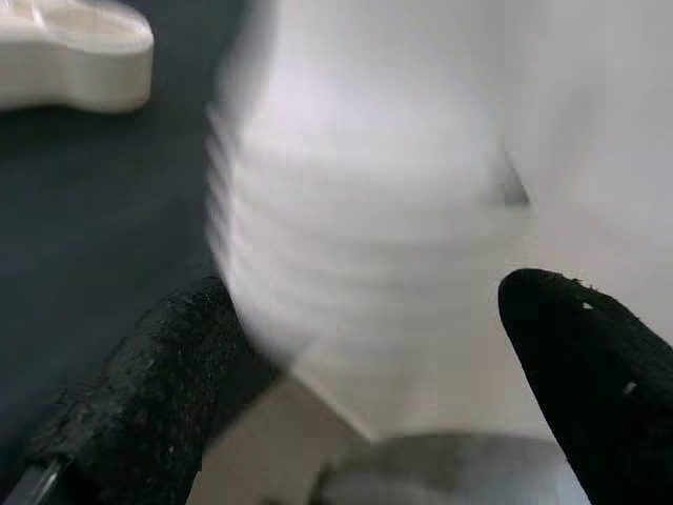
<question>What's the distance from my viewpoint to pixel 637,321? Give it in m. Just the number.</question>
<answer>0.071</answer>
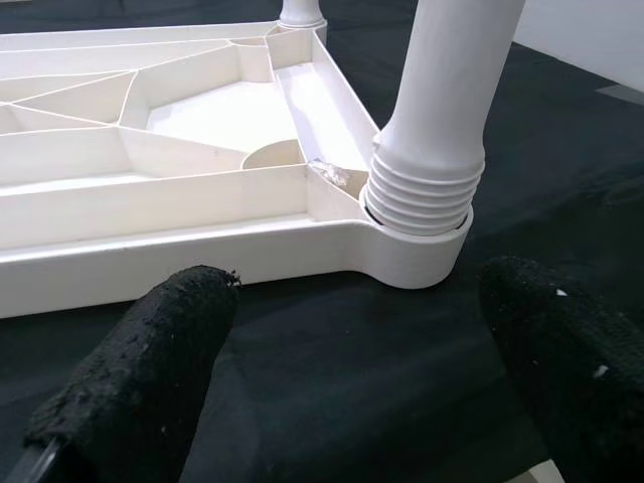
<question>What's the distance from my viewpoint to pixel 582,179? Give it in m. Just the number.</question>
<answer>0.264</answer>
